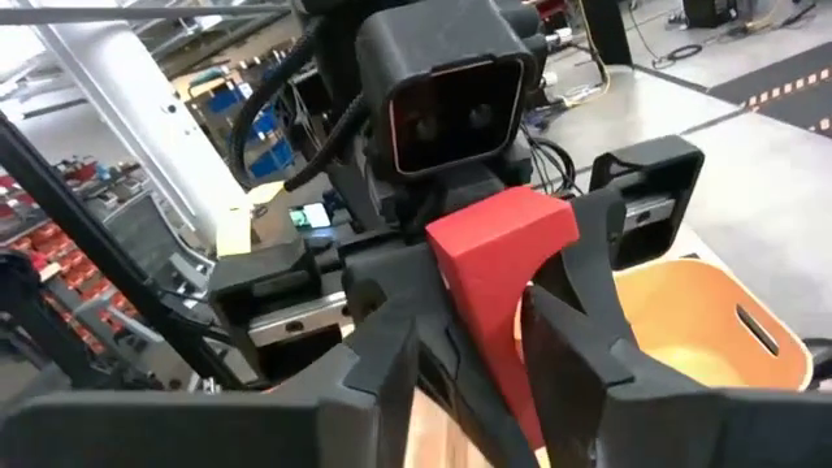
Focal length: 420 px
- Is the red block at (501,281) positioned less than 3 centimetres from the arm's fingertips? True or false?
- True.
